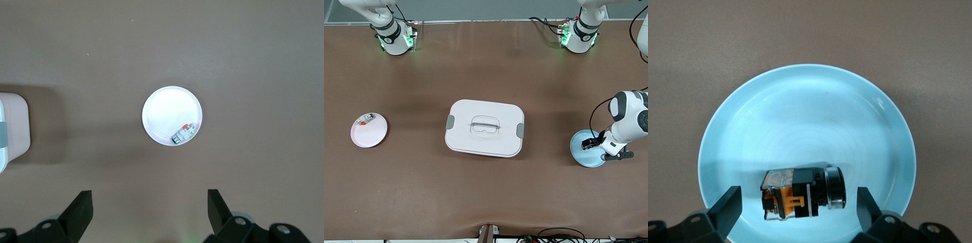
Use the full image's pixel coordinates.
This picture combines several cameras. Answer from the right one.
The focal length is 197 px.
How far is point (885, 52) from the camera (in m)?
0.175
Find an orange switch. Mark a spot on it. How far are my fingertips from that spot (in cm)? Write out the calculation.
Where the fingertips would meet: pixel (799, 197), depth ~ 16.4 cm
Orange switch: pixel (802, 192), depth ~ 15.3 cm
Forward = object depth - fingertip depth = 15.3 - 16.4 = -1.1 cm
Right of the fingertips ~ 0.3 cm
Down from the fingertips ~ -0.9 cm
Straight-line distance = sqrt(forward**2 + right**2 + down**2) = sqrt((-1.1)**2 + 0.3**2 + (-0.9)**2) = 1.5 cm
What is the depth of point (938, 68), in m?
0.180
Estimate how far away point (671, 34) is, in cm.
16.3
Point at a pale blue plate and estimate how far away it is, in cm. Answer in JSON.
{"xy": [799, 101], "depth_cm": 17.2}
